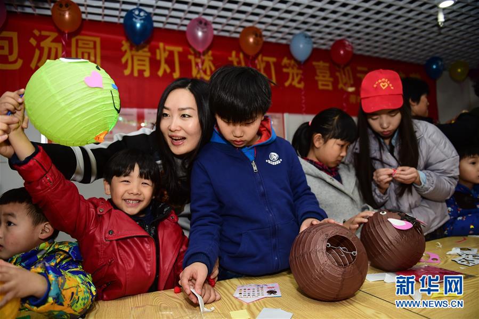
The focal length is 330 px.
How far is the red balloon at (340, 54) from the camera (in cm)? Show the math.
Endpoints: (341, 38), (341, 66)
Real span ≈ 35.1 cm
Span in pixels = 66 - 38 = 28 px
Distance from the camera = focal length · real span / span in pixels = 330 · 35.1 / 28 = 413.7 cm
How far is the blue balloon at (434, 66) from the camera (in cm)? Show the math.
Endpoints: (434, 56), (434, 79)
Real span ≈ 35.5 cm
Span in pixels = 79 - 56 = 23 px
Distance from the camera = focal length · real span / span in pixels = 330 · 35.5 / 23 = 509.3 cm
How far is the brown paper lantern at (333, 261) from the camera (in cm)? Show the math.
Endpoints: (289, 261), (368, 261)
Real span ≈ 26.4 cm
Span in pixels = 368 - 289 = 79 px
Distance from the camera = focal length · real span / span in pixels = 330 · 26.4 / 79 = 110.3 cm
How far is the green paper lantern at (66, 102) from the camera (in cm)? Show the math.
Endpoints: (23, 102), (120, 102)
Real span ≈ 29.7 cm
Span in pixels = 120 - 23 = 97 px
Distance from the camera = focal length · real span / span in pixels = 330 · 29.7 / 97 = 101.0 cm
